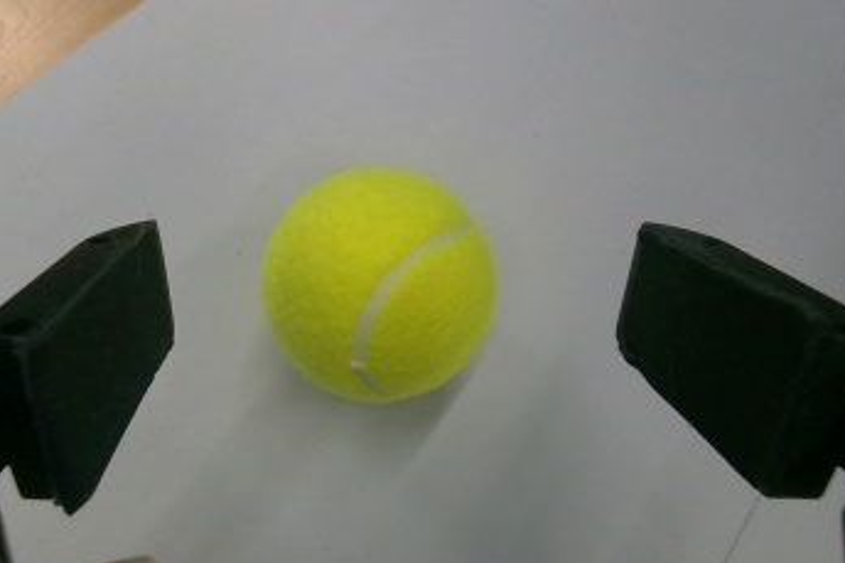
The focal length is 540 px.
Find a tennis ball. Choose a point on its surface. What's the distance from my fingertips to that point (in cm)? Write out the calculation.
Where the fingertips would meet: pixel (384, 272), depth: about 10.8 cm
Tennis ball: pixel (377, 261), depth: about 12.5 cm
Ahead = object depth - fingertip depth = 12.5 - 10.8 = 1.7 cm
Right of the fingertips: about -0.1 cm
Down from the fingertips: about -0.3 cm
Total distance = sqrt(ahead^2 + right^2 + down^2) = sqrt(1.7^2 + (-0.1)^2 + (-0.3)^2) = 1.7 cm
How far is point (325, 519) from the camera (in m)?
0.164
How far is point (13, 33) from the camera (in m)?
0.244
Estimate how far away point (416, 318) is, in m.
0.128
